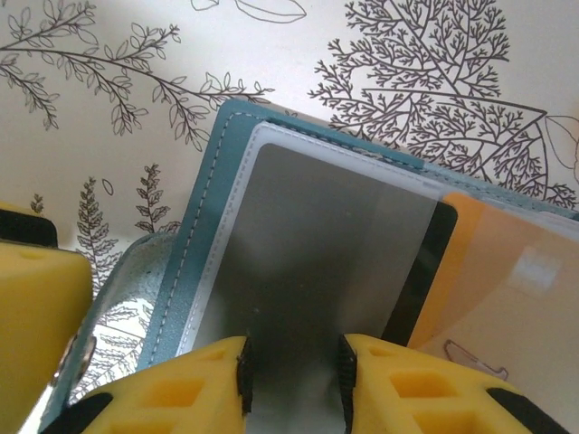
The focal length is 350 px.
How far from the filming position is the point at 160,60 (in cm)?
10.2

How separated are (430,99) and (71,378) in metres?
0.111

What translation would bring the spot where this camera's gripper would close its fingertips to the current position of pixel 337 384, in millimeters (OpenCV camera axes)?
(12, 11, 5)

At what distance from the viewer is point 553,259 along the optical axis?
0.092 m

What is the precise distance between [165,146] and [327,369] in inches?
3.11

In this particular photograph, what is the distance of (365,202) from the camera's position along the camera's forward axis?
93 mm

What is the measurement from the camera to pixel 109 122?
10.4 centimetres

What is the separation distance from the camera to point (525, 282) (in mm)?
93

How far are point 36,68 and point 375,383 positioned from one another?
0.125 metres

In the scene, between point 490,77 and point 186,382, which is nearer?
point 186,382

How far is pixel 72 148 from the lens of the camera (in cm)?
10.5

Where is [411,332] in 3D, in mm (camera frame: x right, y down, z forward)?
(32, 31, 95)

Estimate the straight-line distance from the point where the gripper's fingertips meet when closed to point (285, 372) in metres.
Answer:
0.010

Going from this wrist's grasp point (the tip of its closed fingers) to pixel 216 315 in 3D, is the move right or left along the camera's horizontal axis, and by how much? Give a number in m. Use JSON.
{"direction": "left", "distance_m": 0.022}

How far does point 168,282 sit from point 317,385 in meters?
0.051

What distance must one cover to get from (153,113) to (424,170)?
79 mm

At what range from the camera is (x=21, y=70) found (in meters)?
0.105

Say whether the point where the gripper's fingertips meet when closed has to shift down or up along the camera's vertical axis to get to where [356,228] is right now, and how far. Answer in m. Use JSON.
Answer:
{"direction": "up", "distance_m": 0.033}

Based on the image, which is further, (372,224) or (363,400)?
(372,224)

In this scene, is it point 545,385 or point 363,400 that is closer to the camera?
point 363,400

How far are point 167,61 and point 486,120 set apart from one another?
0.302 feet

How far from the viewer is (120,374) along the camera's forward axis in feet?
0.355

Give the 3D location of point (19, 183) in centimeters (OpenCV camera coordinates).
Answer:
(-8.3, -1.0, 10.7)

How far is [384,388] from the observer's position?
64 mm

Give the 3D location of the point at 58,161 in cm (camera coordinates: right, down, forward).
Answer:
(-7.1, -1.7, 10.6)
